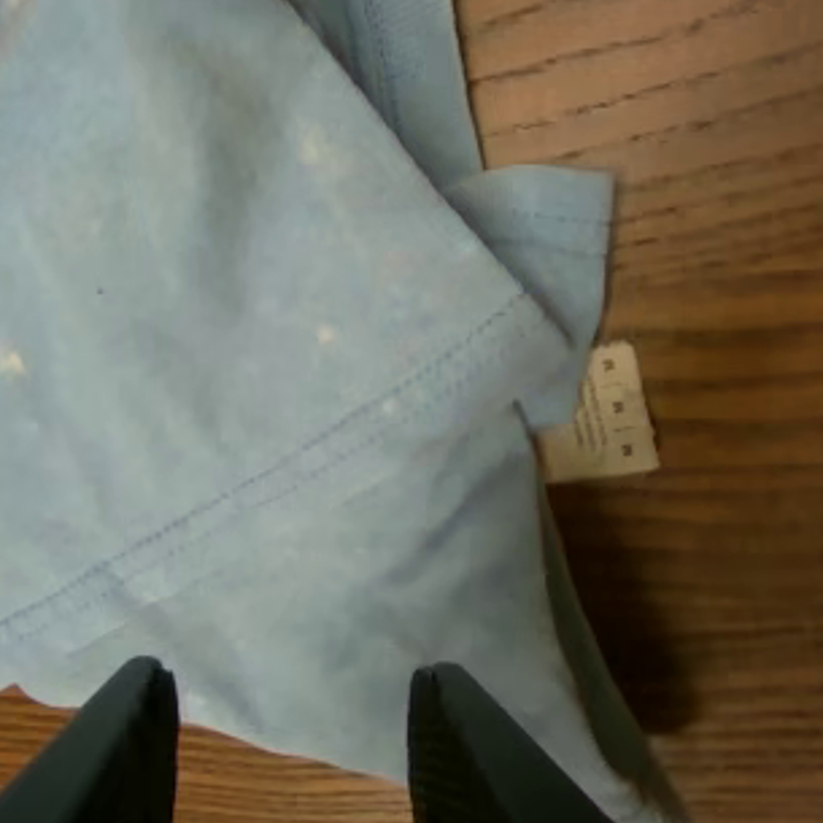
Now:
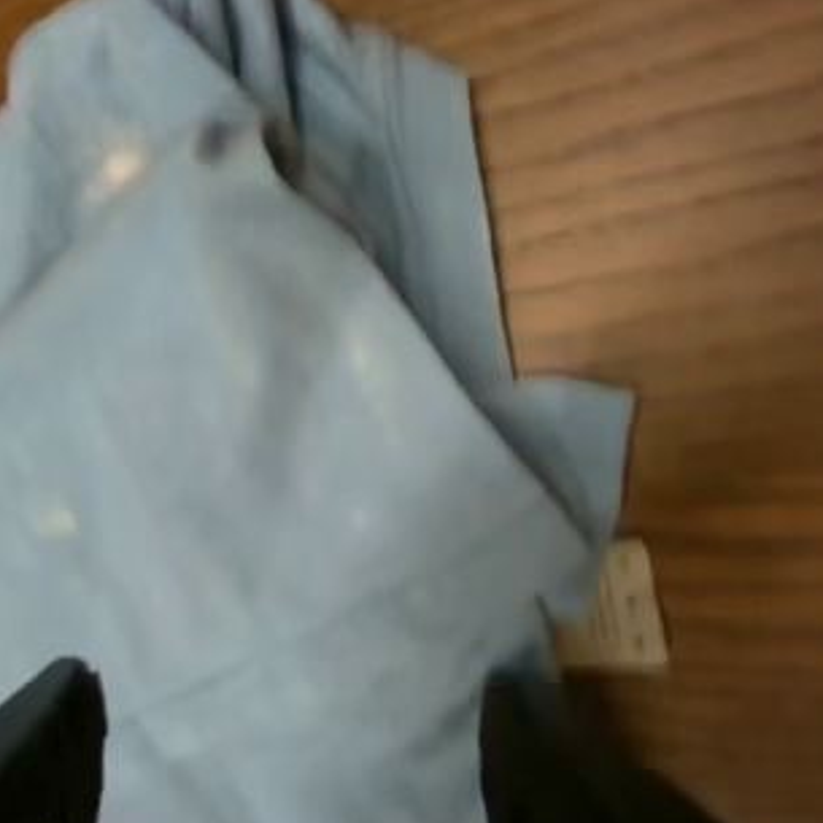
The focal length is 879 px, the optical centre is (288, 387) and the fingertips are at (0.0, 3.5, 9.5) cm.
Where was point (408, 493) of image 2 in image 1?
[373, 298]
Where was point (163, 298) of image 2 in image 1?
[90, 94]
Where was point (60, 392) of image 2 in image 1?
out of view
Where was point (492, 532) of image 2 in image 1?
[465, 336]
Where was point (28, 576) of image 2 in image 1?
out of view
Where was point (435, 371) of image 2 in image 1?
[393, 155]
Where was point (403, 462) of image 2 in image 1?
[365, 264]
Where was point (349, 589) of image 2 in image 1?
[316, 410]
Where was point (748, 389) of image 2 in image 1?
[741, 166]
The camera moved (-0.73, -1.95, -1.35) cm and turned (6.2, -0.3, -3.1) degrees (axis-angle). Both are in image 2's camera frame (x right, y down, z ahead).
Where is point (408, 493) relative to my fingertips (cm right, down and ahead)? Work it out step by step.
Match in image 1: (373, 298)
Lens distortion: small
Corrected for the turn = (373, 298) rotated by (-6.2, 0.3, 3.1) degrees = (379, 398)
Disparity in y = 398 - 493 = -95 px
Pixels from centre = 398 - 387 = 11 px
Depth = (focal length * move down - pixels from centre * move ahead) / disparity = (879 * (-1.95) - 11 * (-1.35)) / (-95) = (-1714.05 - (-14.85)) / (-95) = -1699.2 / (-95) = 17.9 cm
Right of the camera = (x - centre x) * depth / focal length = (408 - 288) * 17.9 / 879 = 2.4 cm
Down from the camera = (y - centre y) * depth / focal length = (493 - 387) * 17.9 / 879 = 2.2 cm
From the fingertips = (right, down, depth) - fingertips = (2.4, 2.2, 17.9) - (0.0, 3.5, 9.5) = (2.4, -1.3, 8.4) cm
Would closing now pinch that exact spot? no
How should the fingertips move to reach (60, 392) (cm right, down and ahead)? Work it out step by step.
Match in image 1: out of view, so can't triangulate
Depth: about 20.1 cm
Right of the camera = (x - centre x) * depth / focal length = (60 - 288) * 20.1 / 879 = -5.2 cm
Down from the camera = (y - centre y) * depth / focal length = (392 - 387) * 20.1 / 879 = 0.1 cm
From the fingertips = (right, down, depth) - fingertips = (-5.2, 0.1, 20.1) - (0.0, 3.5, 9.5) = (-5.2, -3.4, 10.6) cm
Would closing now pinch that exact spot? no
